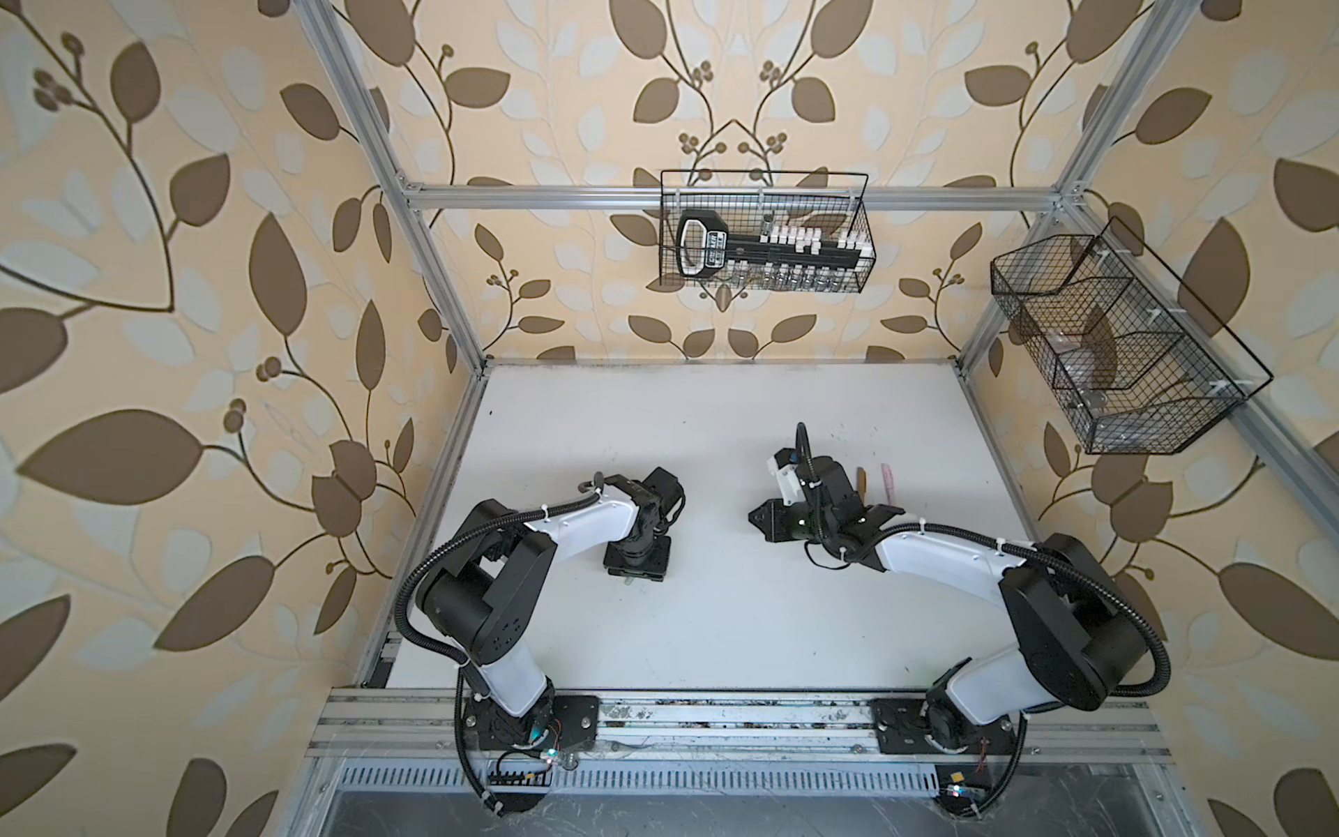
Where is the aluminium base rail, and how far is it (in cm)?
(675, 743), 74.0 cm
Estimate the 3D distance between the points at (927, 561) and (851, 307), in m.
0.707
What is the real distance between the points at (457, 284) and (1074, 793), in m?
1.354
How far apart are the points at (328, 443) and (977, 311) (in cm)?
127.5
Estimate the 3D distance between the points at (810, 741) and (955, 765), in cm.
20.5
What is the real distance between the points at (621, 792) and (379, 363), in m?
0.789
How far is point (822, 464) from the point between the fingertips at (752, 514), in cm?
21.1
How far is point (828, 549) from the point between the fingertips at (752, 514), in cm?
21.9
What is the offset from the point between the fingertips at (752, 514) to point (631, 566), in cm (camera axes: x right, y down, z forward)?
-20.2, 6.4, -9.1
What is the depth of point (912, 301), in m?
1.114
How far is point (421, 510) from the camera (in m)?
1.036
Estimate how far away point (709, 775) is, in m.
0.714
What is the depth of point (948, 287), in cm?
109.4
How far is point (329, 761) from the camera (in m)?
0.725
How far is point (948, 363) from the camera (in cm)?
122.5
